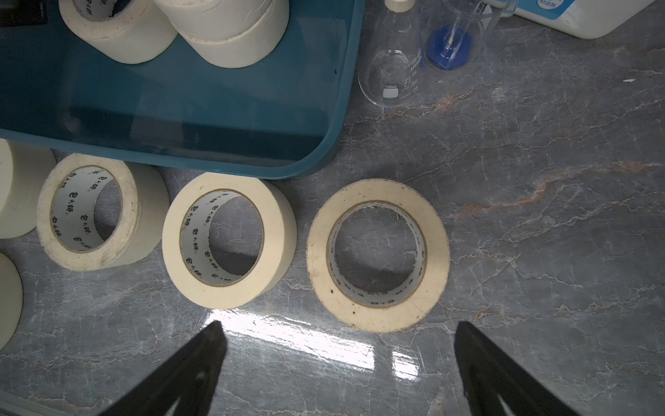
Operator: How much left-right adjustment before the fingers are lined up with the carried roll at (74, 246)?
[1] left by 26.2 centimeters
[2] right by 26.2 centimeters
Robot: 1
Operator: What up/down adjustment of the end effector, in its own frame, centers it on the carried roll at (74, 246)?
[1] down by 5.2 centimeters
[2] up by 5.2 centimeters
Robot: 1
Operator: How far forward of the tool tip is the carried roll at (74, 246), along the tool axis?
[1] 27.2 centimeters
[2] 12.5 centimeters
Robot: 2
